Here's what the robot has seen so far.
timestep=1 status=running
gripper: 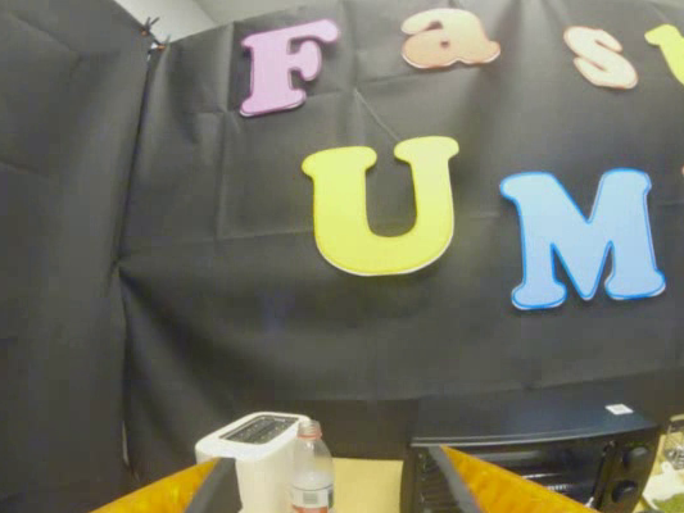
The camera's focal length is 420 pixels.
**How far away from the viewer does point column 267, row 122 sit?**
103.8 centimetres.

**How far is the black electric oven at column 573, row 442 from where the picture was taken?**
40.7 centimetres.

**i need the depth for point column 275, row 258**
91.1 centimetres.

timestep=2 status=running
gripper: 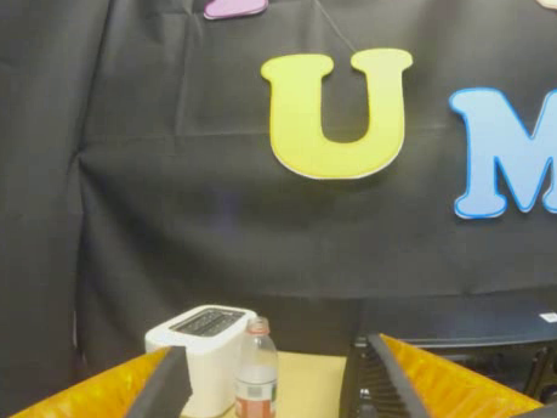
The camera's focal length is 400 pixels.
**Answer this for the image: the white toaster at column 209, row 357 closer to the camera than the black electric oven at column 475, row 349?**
No.

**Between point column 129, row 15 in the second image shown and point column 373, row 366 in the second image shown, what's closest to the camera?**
Point column 373, row 366 in the second image shown.

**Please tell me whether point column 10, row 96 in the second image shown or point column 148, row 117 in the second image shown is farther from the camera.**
Point column 148, row 117 in the second image shown.

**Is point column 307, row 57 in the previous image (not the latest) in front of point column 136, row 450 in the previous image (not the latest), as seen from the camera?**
No.

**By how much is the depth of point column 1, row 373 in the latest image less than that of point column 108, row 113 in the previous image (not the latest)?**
33.1 centimetres.

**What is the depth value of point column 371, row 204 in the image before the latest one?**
90.6 centimetres.

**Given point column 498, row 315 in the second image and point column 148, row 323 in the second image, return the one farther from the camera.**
Point column 148, row 323 in the second image.

